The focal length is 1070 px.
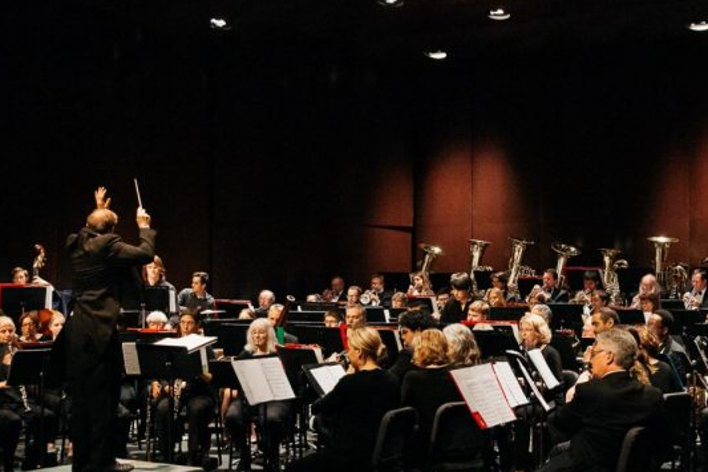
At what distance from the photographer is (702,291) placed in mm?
13144

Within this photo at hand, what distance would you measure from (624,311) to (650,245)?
7807 mm

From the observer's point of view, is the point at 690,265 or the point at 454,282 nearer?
the point at 454,282

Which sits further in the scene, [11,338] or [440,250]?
[440,250]

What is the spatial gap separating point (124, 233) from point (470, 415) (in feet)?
31.3

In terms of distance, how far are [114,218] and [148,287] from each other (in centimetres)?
538

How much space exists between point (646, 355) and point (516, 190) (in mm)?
11639

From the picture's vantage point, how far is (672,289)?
1588 centimetres

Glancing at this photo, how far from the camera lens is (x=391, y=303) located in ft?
48.2

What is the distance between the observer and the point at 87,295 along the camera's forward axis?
6.58 m

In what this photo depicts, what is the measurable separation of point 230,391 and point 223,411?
0.20 meters

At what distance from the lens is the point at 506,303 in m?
13.4

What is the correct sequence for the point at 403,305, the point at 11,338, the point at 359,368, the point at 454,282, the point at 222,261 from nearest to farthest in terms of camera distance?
the point at 359,368, the point at 11,338, the point at 454,282, the point at 403,305, the point at 222,261

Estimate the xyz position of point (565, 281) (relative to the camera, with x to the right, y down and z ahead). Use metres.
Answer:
(3.16, 0.68, 16.18)

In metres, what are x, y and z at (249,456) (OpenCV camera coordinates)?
(-0.85, 1.80, 8.61)

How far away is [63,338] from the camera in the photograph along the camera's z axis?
21.7 feet

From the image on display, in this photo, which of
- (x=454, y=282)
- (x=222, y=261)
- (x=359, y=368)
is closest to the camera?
(x=359, y=368)

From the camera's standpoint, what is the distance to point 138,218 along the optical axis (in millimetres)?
7033

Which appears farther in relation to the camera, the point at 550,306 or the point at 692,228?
the point at 692,228

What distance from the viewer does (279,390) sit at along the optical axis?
662 centimetres

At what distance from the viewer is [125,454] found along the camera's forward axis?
872 cm

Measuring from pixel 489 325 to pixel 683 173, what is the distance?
8.94 metres

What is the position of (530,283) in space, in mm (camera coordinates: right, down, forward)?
(2450, 669, 14964)
